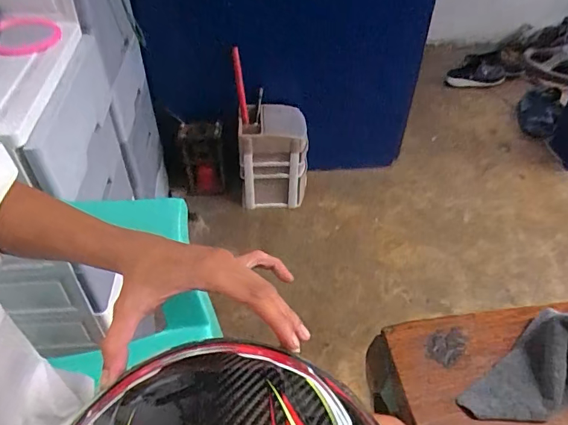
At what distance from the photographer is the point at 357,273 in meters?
1.332

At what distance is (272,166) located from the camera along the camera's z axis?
53.17 inches

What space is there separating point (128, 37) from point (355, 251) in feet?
2.760

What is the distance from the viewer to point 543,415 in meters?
0.534

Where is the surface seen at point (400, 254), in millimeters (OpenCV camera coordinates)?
(342, 123, 1334)

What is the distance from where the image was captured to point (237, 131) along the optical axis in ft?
4.190

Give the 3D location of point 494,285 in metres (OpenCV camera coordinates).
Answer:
(0.589, 0.203, 1.274)

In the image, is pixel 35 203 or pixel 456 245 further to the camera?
pixel 456 245

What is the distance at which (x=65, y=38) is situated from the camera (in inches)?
30.73

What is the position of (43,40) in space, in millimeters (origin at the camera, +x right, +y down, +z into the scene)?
(-395, -284, 750)

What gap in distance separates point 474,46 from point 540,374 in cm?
205.2

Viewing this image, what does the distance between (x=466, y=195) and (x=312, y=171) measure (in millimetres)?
522

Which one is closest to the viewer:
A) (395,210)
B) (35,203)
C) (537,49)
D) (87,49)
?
(35,203)

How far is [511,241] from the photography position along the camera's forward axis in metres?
1.403

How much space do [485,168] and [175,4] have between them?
1.164 meters

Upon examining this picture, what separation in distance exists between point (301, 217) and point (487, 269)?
562mm

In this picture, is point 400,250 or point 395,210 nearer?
point 400,250

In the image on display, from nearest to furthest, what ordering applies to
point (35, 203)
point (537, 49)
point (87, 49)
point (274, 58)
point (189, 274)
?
point (189, 274)
point (35, 203)
point (87, 49)
point (274, 58)
point (537, 49)

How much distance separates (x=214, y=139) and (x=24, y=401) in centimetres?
100.8

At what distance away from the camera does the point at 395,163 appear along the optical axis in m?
1.716

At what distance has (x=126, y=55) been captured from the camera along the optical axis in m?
1.052

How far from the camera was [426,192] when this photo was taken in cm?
152.6

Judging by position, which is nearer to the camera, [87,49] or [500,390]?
[500,390]
